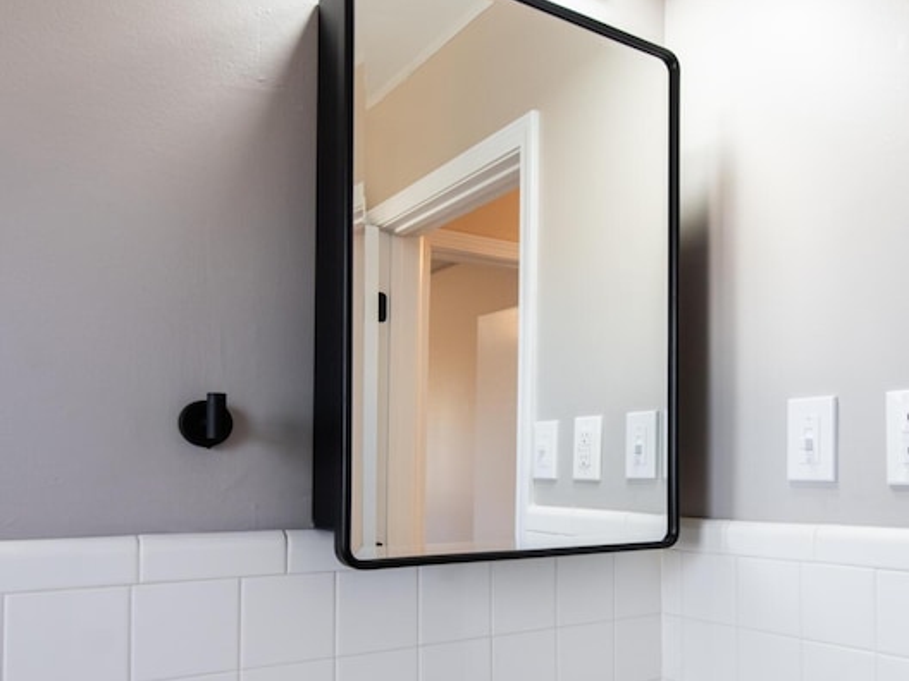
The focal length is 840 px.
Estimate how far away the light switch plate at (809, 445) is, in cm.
118.1
